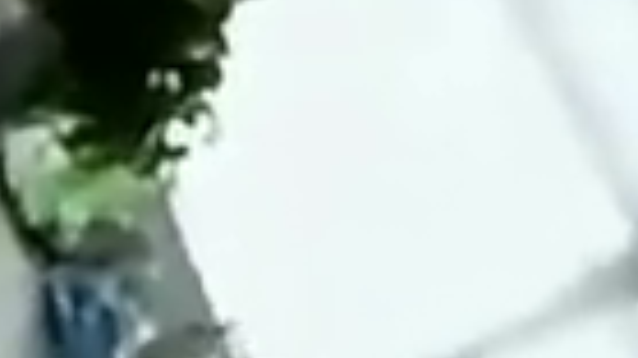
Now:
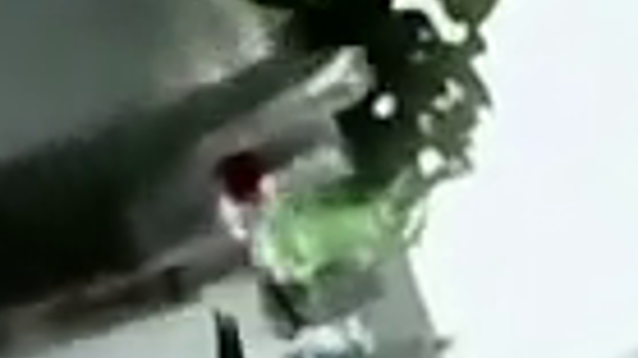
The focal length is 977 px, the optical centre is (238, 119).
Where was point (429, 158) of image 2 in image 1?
[180, 125]
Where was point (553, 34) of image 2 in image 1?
[336, 59]
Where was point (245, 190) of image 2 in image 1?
out of view
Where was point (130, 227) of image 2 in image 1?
out of view
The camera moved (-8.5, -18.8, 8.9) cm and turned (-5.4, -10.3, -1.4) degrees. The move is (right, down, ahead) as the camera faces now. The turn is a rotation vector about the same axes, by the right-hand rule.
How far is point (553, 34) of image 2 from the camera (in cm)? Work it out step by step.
Same point in image 1: (336, 59)
Lens distortion: too large to triangulate
Estimated depth ≈ 261.4 cm
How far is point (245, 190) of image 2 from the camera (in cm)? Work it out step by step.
Same point in image 1: out of view, so can't triangulate
Estimated depth ≈ 38.2 cm
